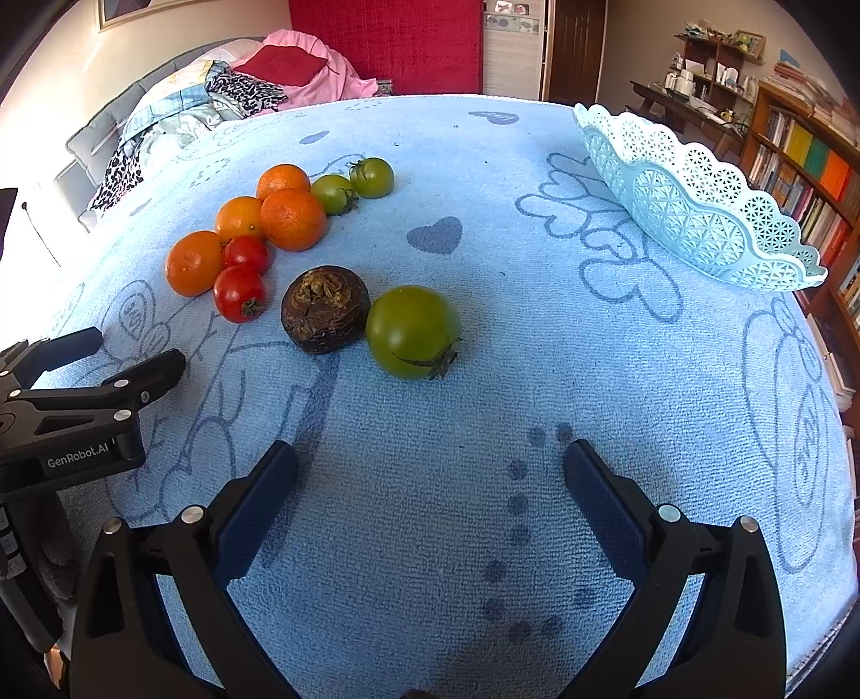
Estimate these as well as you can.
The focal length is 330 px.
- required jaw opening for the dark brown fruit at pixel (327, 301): 38 mm
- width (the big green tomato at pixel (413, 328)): 34 mm
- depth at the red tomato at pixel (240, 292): 133 mm
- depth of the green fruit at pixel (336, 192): 183 mm
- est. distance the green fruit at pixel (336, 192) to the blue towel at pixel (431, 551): 195 mm
